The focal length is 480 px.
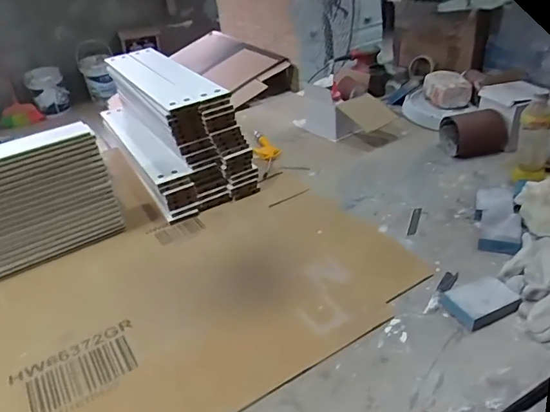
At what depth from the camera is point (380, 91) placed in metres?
1.604

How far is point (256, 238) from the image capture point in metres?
0.979

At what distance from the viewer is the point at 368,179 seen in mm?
1145

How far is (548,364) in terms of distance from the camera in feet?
2.165

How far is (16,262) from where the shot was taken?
959mm

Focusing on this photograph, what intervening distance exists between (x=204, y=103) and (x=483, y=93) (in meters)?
0.712

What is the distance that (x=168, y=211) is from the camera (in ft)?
3.463

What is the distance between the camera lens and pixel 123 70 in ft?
4.211

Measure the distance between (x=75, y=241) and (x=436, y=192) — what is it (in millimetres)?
794

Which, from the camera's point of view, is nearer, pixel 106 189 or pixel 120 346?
pixel 120 346

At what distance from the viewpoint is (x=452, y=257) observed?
87.1 centimetres

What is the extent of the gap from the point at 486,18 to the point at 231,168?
968 millimetres

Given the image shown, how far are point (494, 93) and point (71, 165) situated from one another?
1.003m

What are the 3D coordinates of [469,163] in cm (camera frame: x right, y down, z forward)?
(47.6, -10.5, 116.0)

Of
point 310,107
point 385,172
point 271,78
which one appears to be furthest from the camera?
point 271,78

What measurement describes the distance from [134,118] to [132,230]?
42.2 cm

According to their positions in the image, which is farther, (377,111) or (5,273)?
(377,111)

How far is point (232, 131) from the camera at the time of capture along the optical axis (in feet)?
3.484

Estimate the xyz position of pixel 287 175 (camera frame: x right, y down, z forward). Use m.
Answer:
(0.032, -0.078, 1.209)

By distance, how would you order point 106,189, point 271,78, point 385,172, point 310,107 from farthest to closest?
point 271,78 > point 310,107 > point 385,172 > point 106,189

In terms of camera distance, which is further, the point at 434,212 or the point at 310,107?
the point at 310,107

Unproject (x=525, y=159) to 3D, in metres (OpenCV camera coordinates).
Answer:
(0.552, -0.101, 1.046)

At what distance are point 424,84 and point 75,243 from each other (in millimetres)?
1082
